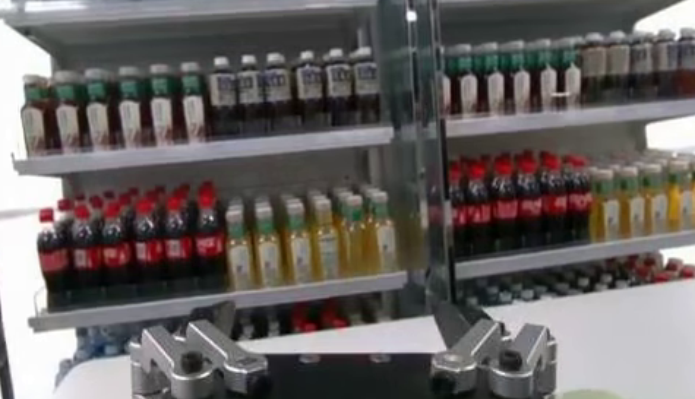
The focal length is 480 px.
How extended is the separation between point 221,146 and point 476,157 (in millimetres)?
828

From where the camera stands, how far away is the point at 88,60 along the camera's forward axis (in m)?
1.31

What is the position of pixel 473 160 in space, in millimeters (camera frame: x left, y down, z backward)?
(-365, -116, -1437)

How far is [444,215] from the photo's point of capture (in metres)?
1.10

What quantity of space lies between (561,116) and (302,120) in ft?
2.18

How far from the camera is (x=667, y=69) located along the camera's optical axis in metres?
1.35

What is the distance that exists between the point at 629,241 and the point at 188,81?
1198 millimetres

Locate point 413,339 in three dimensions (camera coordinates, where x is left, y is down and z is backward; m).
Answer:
(-0.088, 0.190, -0.665)

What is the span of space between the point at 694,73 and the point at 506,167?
60.5 centimetres

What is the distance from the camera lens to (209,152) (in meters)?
1.09

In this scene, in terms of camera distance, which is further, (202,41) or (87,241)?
(202,41)

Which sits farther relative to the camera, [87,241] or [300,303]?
[300,303]

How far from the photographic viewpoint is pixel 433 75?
3.494 feet

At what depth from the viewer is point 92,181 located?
4.362 ft

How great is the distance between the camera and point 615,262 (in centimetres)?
159.5

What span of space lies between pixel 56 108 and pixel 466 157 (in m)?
1.15

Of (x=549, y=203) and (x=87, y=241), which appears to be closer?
(x=87, y=241)

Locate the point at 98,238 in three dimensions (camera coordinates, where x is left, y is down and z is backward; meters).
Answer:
(0.570, 0.091, -1.058)

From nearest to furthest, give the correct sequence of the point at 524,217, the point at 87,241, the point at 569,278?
the point at 87,241 → the point at 524,217 → the point at 569,278

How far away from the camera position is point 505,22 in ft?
4.98

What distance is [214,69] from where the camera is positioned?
1118 millimetres

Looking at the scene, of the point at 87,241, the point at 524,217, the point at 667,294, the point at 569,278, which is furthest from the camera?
the point at 569,278

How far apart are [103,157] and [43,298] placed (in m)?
0.37
